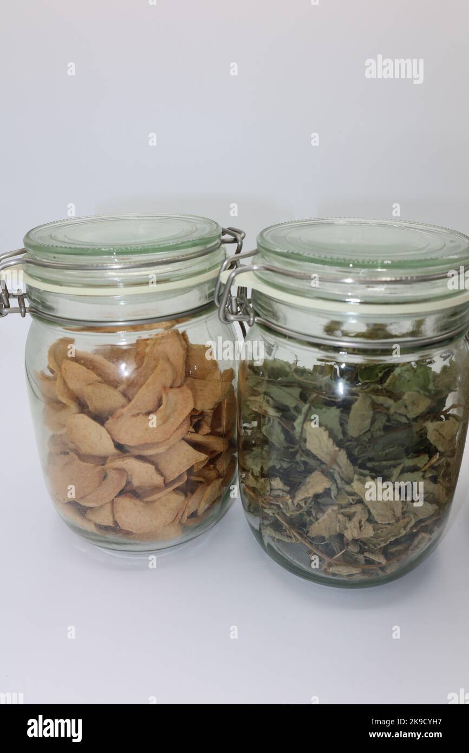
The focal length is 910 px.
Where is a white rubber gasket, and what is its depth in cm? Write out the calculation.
Position in the image: (121, 290)
Edges: (25, 284), (217, 276)
Size in pixels = sqrt((217 - 25)**2 + (284 - 276)**2) = 192 px
Physical size ~ 9.5 cm
Distance from the camera = focal length * physical size / size in pixels = 910 * 9.5 / 192 = 45.0 cm
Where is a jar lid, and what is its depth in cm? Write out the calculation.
Position in the image: (123, 253)
Edges: (24, 259), (223, 247)
Size in pixels = sqrt((223 - 24)**2 + (259 - 247)**2) = 199 px
Physical size ~ 10.0 cm
Distance from the camera = focal length * physical size / size in pixels = 910 * 10.0 / 199 = 45.7 cm
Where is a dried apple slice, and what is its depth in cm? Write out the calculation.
Position in the image: (154, 421)
Edges: (114, 439), (192, 401)
Size in pixels = sqrt((192 - 114)**2 + (439 - 401)**2) = 87 px
Physical size ~ 4.4 cm
Distance from the camera = focal length * physical size / size in pixels = 910 * 4.4 / 87 = 46.0 cm
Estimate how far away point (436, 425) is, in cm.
43.4
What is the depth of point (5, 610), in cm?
47.7
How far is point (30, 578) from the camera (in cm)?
50.0
